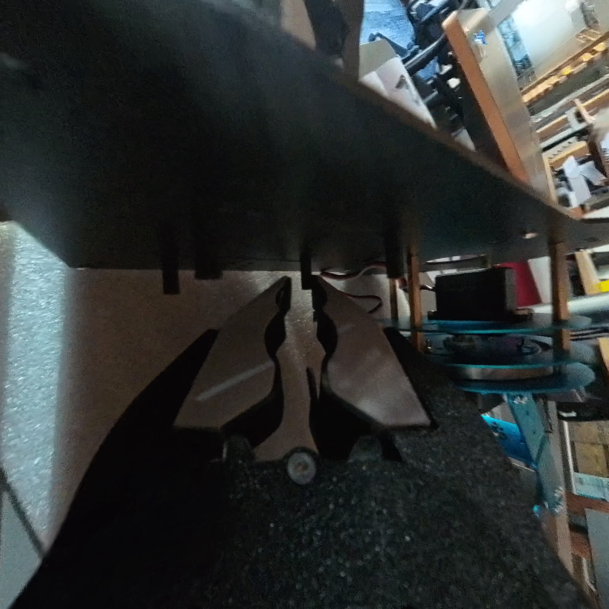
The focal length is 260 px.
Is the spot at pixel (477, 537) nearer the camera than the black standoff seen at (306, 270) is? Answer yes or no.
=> yes
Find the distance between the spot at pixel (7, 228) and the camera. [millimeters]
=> Roughly 102mm.
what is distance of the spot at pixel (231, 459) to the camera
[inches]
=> About 2.2in.
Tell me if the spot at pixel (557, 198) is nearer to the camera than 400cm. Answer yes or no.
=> yes
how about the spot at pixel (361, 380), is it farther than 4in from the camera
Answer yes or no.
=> no
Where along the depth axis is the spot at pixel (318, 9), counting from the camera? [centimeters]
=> That's 11.3cm.
